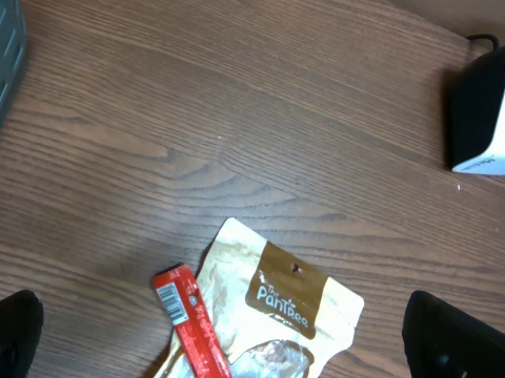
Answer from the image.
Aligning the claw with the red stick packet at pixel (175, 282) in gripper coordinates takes 0.035m left and 0.121m down.
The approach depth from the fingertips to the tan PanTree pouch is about 0.141m.
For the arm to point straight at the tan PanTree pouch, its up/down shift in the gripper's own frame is 0.147m down.
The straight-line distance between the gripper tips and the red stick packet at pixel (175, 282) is 0.195m.
